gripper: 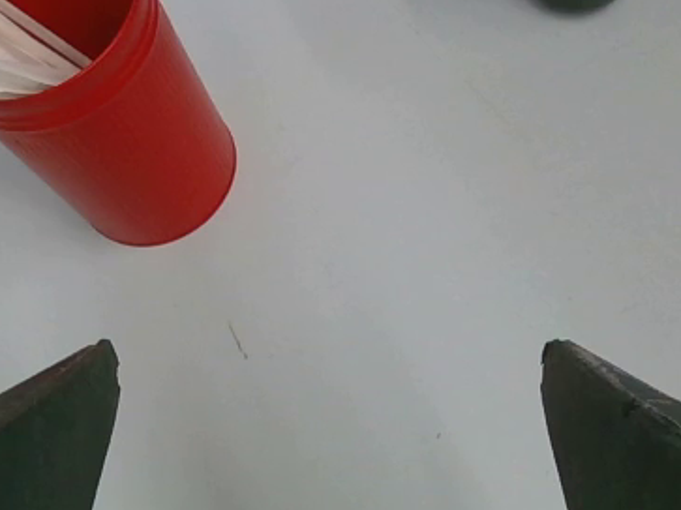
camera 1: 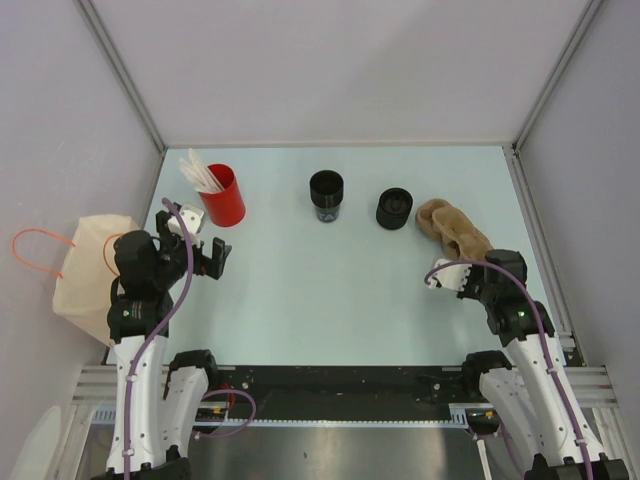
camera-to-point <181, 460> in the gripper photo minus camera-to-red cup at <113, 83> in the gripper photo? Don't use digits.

Seventy-one millimetres.

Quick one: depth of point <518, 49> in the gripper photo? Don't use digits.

Four hundred sixty-six millimetres.

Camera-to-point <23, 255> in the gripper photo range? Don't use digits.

Four hundred sixty-four millimetres.

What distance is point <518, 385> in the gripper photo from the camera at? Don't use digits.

Three hundred eighty-five millimetres.

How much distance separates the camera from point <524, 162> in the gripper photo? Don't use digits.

Four hundred thirty-six millimetres.

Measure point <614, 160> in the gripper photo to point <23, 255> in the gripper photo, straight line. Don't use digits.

Three hundred sixty-seven millimetres.

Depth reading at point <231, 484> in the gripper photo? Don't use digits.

Three hundred eighty-eight millimetres.

